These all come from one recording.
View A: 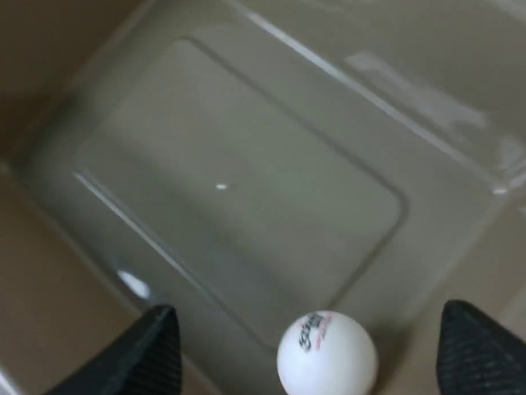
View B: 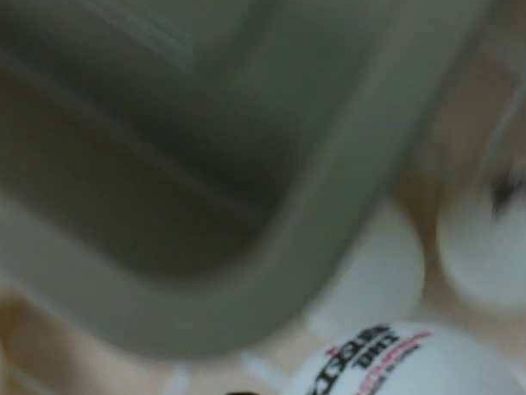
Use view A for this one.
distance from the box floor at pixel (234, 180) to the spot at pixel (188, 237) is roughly 1.5 inches
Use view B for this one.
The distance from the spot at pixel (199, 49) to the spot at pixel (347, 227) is 4.6 inches.
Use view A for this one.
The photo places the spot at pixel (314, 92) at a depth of 10.9 inches.
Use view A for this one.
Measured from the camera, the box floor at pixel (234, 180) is 10.9 inches away.
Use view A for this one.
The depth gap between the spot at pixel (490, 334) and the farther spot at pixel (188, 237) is 7.0 inches.
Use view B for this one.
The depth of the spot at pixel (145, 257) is 6.5 inches.
